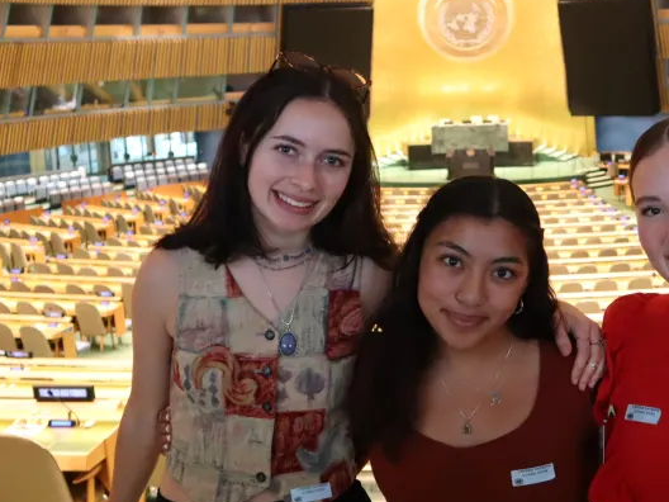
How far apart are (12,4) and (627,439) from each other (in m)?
21.2

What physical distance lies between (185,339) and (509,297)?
76 centimetres

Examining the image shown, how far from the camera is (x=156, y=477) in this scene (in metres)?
6.08

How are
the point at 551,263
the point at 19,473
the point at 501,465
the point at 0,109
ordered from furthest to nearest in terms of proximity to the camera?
the point at 0,109 → the point at 551,263 → the point at 19,473 → the point at 501,465

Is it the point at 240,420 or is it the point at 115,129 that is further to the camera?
the point at 115,129

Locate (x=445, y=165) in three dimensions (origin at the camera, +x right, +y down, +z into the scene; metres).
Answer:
(3.14, -2.42, 26.41)

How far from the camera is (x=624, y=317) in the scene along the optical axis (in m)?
2.13

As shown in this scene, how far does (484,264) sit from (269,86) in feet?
2.14

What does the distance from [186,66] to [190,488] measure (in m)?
22.8

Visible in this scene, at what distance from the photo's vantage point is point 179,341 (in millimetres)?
2259

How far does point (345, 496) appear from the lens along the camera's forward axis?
227cm

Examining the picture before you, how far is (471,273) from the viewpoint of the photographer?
206 centimetres

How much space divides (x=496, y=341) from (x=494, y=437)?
245 millimetres

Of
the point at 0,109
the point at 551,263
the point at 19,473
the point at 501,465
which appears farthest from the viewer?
the point at 0,109

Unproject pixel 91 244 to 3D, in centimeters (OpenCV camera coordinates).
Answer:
(-459, -15, 1889)

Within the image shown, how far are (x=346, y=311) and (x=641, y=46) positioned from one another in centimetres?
2233

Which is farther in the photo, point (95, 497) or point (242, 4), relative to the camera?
point (242, 4)

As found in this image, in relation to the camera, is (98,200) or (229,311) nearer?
(229,311)

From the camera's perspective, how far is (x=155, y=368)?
7.64 feet

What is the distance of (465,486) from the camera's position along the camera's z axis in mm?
2059

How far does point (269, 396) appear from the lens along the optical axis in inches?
87.7

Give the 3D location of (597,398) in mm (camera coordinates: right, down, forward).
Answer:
(590, 333, 2078)

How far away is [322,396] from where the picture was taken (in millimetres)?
2234
